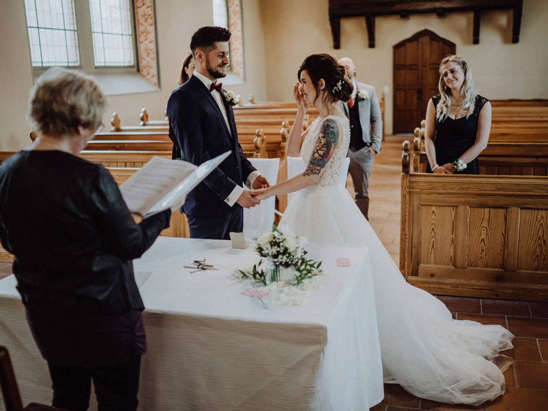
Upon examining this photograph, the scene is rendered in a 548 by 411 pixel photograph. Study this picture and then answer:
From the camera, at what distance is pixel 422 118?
12442mm

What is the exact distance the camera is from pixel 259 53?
13.2 m

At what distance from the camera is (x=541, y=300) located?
3.40 metres

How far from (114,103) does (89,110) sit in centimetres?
662

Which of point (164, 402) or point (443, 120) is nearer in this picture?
point (164, 402)

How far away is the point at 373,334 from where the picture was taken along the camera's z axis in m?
2.13

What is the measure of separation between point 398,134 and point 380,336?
1108cm

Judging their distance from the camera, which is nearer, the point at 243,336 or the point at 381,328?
the point at 243,336

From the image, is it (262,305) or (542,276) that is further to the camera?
(542,276)

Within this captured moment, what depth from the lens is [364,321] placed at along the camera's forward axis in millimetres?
2013

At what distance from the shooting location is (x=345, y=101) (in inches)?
96.1

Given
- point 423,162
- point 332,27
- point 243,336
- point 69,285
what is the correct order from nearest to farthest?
point 69,285 < point 243,336 < point 423,162 < point 332,27

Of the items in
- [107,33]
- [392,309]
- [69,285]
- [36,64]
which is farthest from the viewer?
[107,33]

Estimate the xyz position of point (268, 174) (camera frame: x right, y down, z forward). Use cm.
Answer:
(-4, -23, 392)

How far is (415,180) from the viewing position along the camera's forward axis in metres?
3.46

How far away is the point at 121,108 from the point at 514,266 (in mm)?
6005

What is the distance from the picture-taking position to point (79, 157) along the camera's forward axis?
1291 mm

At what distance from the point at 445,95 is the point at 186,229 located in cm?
218

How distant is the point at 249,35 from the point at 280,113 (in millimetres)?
6070

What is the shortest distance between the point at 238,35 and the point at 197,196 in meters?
10.1

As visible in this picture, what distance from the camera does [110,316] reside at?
1.36 meters

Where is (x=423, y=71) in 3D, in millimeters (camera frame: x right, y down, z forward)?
(3610, -3231, 12597)

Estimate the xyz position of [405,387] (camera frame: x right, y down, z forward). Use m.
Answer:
(0.61, 0.84, 2.41)
